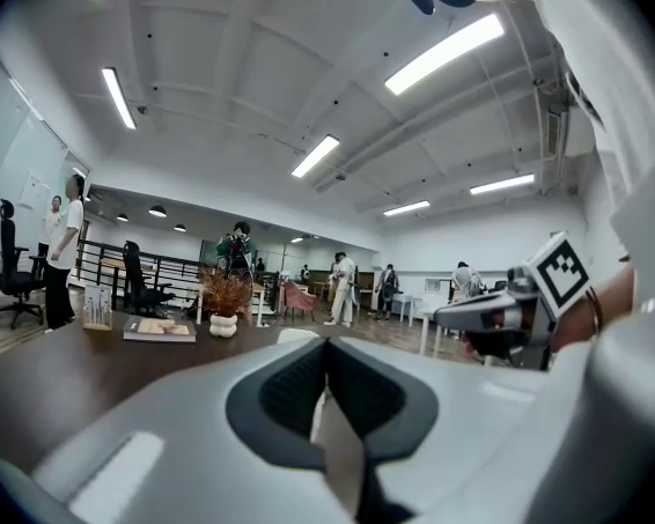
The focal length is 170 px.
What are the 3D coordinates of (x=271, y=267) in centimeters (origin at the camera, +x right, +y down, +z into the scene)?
(-176.1, 19.4, 533.1)

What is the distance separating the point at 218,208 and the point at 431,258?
5528mm

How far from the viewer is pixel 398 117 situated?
7.210 ft

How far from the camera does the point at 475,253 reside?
12.203ft

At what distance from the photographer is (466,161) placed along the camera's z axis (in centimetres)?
269.9

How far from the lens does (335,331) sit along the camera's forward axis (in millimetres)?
896

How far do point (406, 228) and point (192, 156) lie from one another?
239.16 inches

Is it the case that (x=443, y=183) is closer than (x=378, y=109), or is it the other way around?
(x=378, y=109)

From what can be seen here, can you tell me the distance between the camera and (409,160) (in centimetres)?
309.5

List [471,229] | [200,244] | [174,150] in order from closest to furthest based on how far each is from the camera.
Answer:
[174,150] → [471,229] → [200,244]

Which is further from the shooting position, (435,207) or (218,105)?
(435,207)

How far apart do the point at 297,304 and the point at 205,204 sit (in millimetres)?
2904

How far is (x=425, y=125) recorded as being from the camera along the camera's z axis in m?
2.13

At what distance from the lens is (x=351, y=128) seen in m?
2.64

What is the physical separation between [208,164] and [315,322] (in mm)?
4161

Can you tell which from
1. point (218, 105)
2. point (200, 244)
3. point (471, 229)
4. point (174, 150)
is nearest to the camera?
point (218, 105)

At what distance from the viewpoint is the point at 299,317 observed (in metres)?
3.84

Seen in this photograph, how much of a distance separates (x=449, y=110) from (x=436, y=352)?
355.6cm

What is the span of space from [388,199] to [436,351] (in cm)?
387.3

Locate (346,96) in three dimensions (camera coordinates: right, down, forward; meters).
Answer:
(0.317, -2.504, 2.008)

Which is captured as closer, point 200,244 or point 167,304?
point 167,304

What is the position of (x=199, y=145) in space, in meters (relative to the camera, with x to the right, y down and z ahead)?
(-2.791, -2.532, 2.799)

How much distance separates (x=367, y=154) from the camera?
10.221ft
